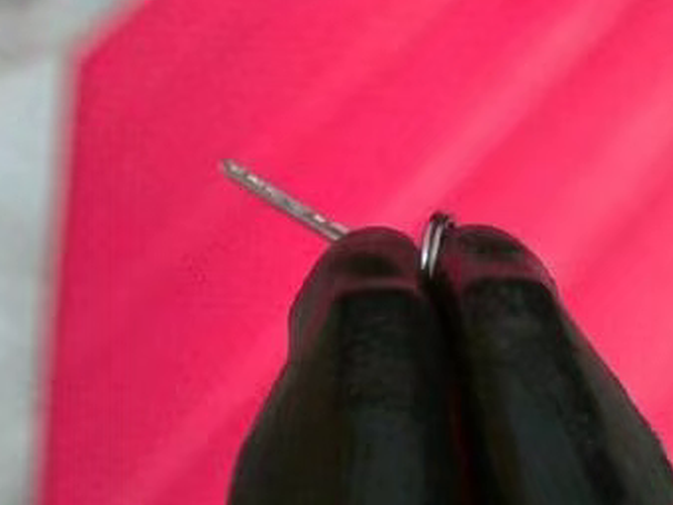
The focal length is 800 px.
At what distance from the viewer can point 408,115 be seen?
10.23 inches

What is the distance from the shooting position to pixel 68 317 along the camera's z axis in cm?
25.0

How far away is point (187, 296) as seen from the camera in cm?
24.8

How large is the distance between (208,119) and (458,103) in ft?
0.270

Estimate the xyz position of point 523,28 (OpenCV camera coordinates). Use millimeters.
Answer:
(64, -77, 267)

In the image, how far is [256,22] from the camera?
27.3cm

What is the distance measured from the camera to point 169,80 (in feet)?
0.884

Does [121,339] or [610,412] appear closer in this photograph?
[610,412]

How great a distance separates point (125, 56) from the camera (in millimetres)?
275

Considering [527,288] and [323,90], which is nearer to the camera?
[527,288]

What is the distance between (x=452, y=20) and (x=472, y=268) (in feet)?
0.694

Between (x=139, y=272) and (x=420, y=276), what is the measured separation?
18.6cm

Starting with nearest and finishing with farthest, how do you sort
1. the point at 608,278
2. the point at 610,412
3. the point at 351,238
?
the point at 610,412
the point at 351,238
the point at 608,278

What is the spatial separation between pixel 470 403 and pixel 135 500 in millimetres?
193

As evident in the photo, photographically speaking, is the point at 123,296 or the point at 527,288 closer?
the point at 527,288

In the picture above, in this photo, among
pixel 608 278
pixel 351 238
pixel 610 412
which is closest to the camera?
pixel 610 412

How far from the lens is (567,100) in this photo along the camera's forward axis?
25.9cm

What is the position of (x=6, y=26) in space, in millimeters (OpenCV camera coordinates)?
(-321, -221, 794)

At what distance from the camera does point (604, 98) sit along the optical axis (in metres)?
0.258

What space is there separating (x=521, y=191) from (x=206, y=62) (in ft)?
0.372

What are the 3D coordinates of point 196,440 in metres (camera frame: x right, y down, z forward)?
(-0.040, 0.054, 0.237)

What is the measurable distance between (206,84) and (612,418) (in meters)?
0.227

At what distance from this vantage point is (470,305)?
0.232 ft
